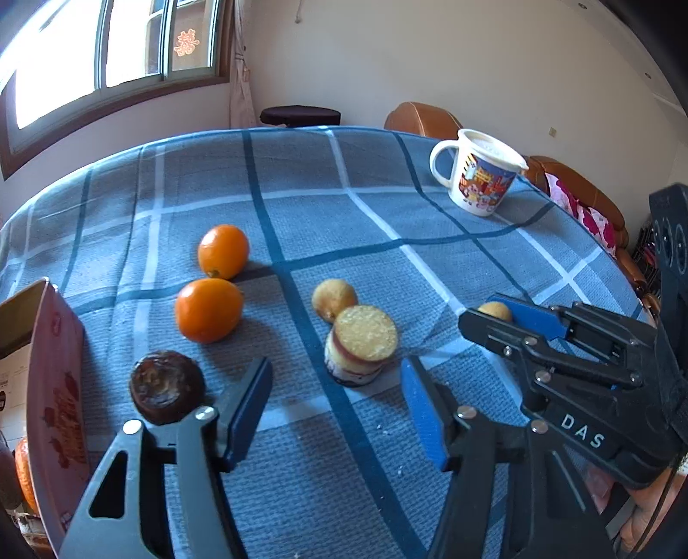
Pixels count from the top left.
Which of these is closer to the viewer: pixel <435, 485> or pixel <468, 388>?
pixel <435, 485>
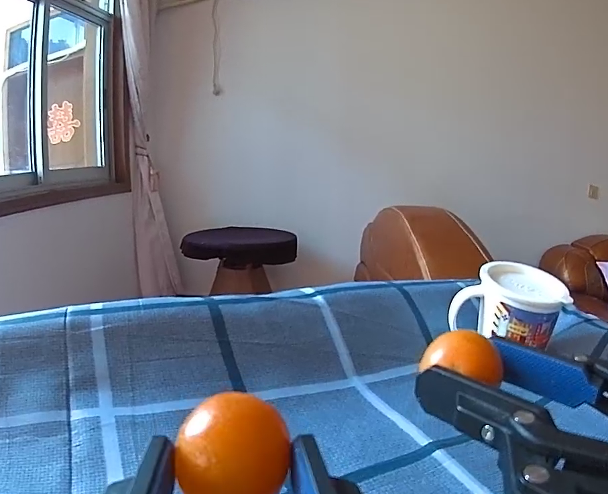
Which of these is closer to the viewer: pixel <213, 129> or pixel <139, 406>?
pixel <139, 406>
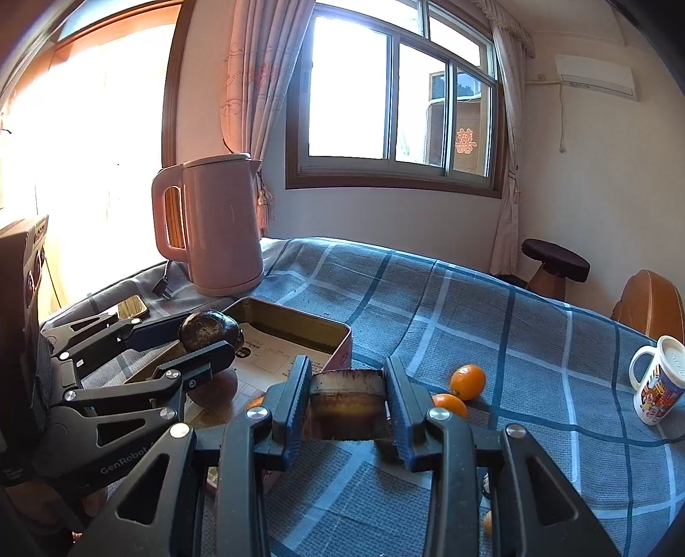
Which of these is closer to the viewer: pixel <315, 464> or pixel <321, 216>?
pixel <315, 464>
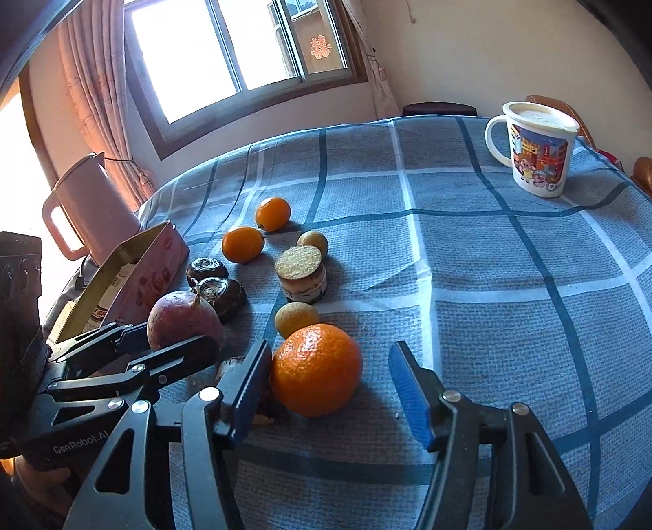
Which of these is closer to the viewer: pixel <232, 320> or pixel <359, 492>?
pixel <359, 492>
